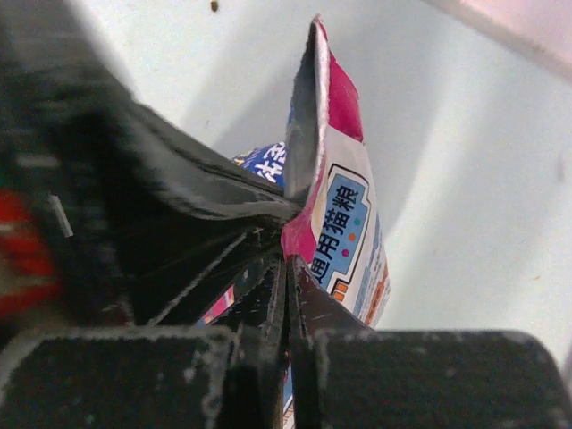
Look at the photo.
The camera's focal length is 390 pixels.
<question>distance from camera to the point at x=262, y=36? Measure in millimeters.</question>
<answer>406</answer>
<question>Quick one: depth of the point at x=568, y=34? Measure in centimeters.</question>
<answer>41.5</answer>
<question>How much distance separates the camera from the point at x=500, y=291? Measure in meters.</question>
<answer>0.427</answer>
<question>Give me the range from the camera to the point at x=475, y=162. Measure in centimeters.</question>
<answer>42.8</answer>
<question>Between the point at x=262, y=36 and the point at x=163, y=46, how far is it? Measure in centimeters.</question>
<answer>10.3</answer>
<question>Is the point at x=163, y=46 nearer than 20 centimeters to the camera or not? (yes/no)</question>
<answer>No</answer>
